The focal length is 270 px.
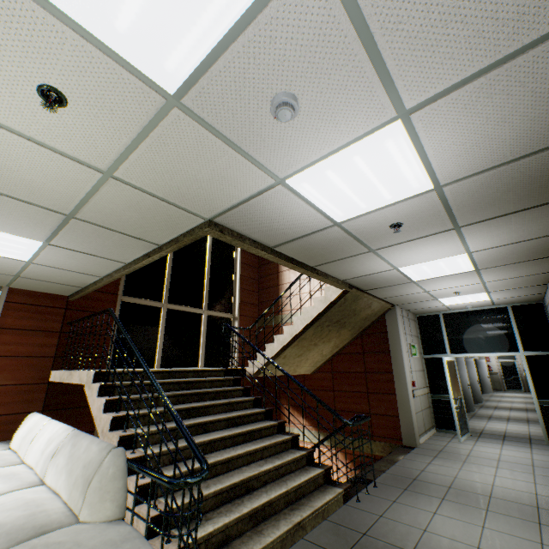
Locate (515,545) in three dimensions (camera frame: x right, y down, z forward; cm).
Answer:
(250, 281, 285)

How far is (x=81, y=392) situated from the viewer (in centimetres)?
585

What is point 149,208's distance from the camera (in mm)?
2734

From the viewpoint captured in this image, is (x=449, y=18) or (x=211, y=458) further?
(x=211, y=458)

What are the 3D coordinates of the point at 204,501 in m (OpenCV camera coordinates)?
(-0.73, 2.37, 2.87)

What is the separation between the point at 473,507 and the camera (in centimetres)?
361

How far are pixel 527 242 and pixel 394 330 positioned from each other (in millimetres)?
4023

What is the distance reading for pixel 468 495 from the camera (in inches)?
155

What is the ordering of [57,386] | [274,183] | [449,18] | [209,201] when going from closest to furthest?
[449,18]
[274,183]
[209,201]
[57,386]

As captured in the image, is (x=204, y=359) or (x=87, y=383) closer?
(x=87, y=383)

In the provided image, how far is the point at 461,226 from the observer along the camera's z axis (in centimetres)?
317

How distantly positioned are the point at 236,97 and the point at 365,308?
18.9 feet

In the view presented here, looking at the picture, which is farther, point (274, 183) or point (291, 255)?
point (291, 255)

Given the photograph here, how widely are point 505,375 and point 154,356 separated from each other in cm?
2293

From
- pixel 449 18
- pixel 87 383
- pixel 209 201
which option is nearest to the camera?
pixel 449 18

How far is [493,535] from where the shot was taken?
301cm

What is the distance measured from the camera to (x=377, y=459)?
6727 mm

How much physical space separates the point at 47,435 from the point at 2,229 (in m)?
2.61

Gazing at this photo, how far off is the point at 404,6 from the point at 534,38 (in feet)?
2.31

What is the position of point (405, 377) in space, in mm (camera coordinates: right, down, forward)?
(3198, 2527, 6711)

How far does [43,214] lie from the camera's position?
282 centimetres

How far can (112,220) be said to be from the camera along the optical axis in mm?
2934

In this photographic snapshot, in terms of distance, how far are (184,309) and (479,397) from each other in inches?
553
